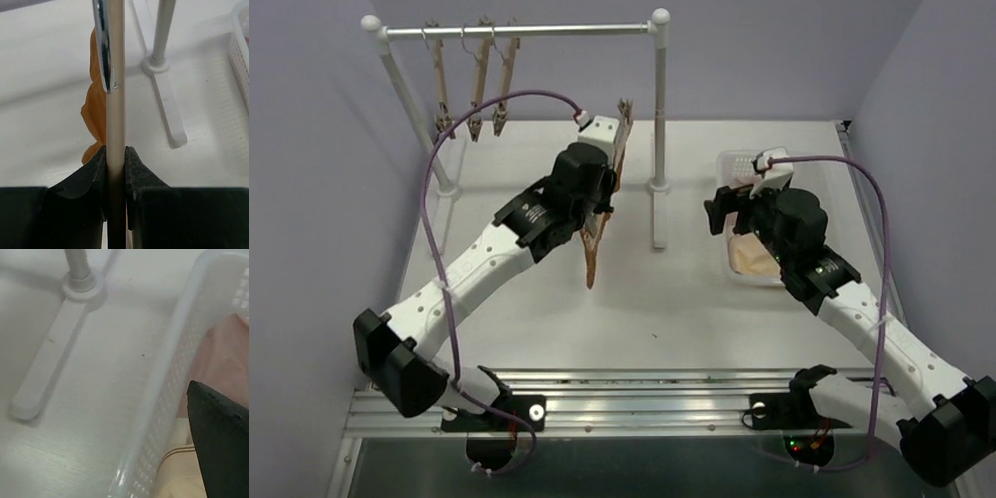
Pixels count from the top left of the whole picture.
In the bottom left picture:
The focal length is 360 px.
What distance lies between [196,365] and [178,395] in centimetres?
4.1

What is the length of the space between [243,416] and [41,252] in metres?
0.460

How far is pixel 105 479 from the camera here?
373mm

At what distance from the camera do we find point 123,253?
493 millimetres

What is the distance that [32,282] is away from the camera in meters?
0.475

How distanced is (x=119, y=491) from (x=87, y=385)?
0.167 m

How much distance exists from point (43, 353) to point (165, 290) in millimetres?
179

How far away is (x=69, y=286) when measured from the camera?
44.0cm

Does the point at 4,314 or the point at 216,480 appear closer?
the point at 216,480

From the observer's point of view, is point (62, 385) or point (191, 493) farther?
point (62, 385)

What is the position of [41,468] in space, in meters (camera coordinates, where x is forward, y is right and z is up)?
(0.378, -0.088, -0.100)

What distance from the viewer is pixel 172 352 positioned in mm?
316

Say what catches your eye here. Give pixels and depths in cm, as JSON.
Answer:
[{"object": "white plastic basket", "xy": [166, 370], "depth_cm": 30.9}]

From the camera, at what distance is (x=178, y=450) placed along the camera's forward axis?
0.343 m

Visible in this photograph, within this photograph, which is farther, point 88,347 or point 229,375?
point 88,347

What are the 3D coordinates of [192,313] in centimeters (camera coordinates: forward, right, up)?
(34.8, 6.6, 5.9)

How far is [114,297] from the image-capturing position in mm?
464

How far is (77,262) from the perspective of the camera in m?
0.399
